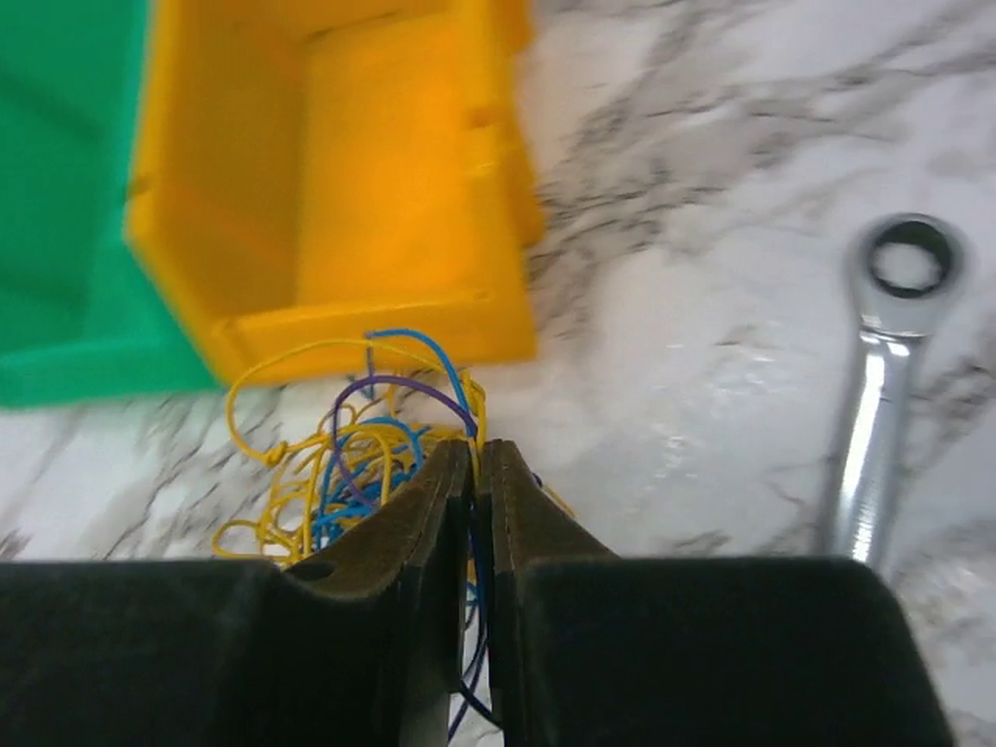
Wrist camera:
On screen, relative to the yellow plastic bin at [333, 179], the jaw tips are lower.
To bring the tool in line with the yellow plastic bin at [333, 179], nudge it left.
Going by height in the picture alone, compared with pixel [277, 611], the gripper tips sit higher.
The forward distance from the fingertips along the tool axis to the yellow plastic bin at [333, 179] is 15.8 centimeters.
